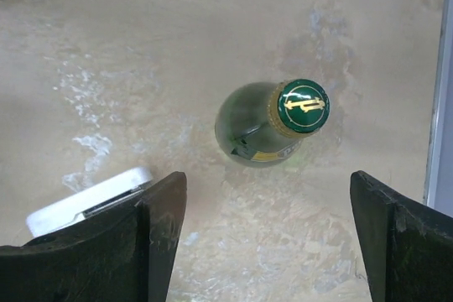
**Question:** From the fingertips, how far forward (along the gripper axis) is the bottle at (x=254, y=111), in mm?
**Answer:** 54 mm or so.

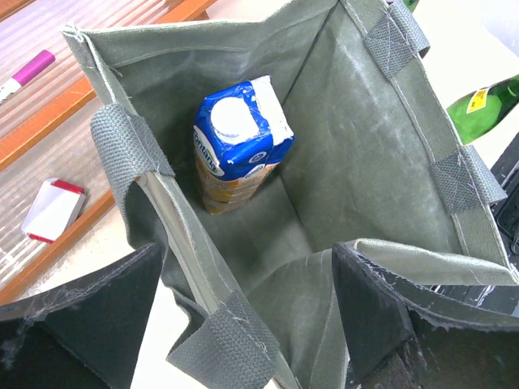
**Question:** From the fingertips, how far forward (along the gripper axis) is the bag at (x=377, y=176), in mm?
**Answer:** 121 mm or so.

